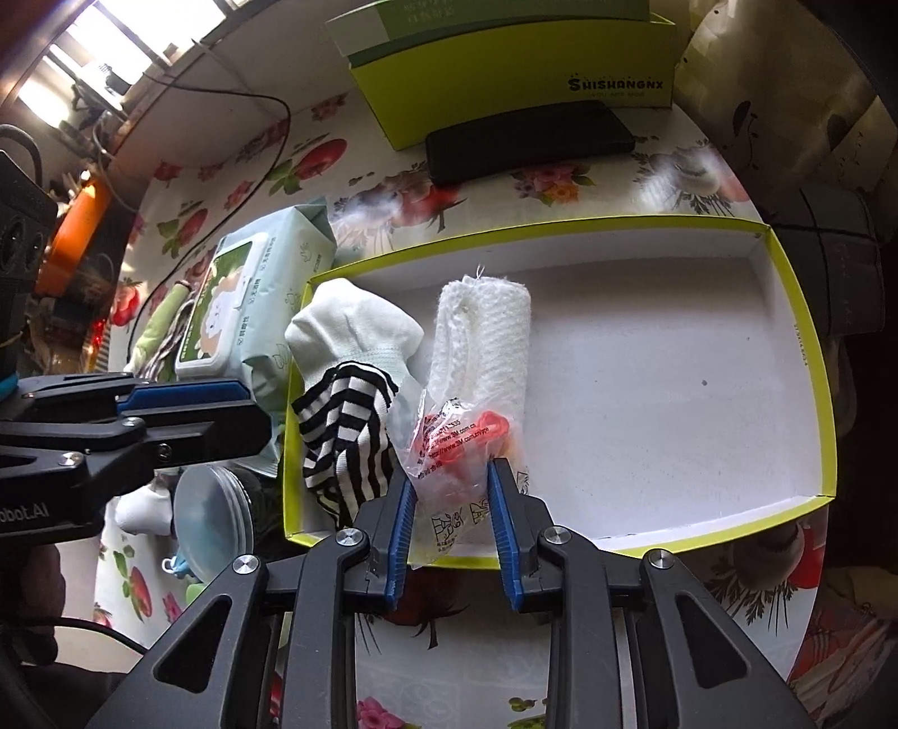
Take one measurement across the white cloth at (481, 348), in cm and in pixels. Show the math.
Actual span: about 4.2 cm
Edges: (434, 342), (527, 354)
Span in the image = sqrt((527 - 434)^2 + (354 - 342)^2) = 94 px
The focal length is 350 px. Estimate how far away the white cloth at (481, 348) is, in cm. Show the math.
Depth = focal length * actual span / span in the image = 350 * 4.2 / 94 = 15.6 cm
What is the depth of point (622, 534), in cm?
13.6
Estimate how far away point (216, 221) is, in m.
0.344
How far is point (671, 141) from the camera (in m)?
0.186
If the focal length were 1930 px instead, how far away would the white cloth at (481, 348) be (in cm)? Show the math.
Depth = focal length * actual span / span in the image = 1930 * 4.2 / 94 = 86.2 cm
